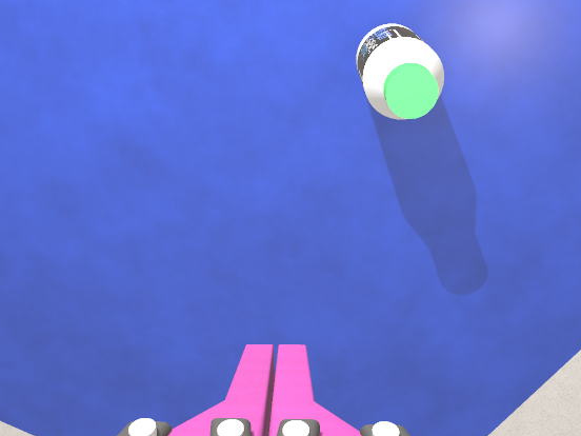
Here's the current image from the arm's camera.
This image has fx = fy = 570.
Operator: Straight-line distance, the spot at pixel (354, 166) to the spot at pixel (401, 240) (millimetres)?
Robot: About 80mm.
Operator: Is the spot at pixel (135, 304) in front of the bottle at (399, 72), as seen from the camera?
Robot: No.
Operator: Give the depth of the spot at pixel (483, 45) relative to the camera. Measure in millimetres.
Robot: It's roughly 415mm from the lens.
Operator: In this picture, how far from the camera is the spot at pixel (293, 92) (millimetres)?
Robot: Estimated at 436mm.
Operator: Depth of the spot at pixel (354, 166) from the viewer (millimetres)?
Robot: Depth: 460mm.
Operator: How far is the bottle at (399, 72) to the spot at pixel (106, 282) (millimetres)?
Robot: About 333mm apart.
Operator: How far would I have to move to get from the spot at pixel (293, 92) to the spot at pixel (269, 258) in a straight line (millimetres)?
Robot: Approximately 148mm.
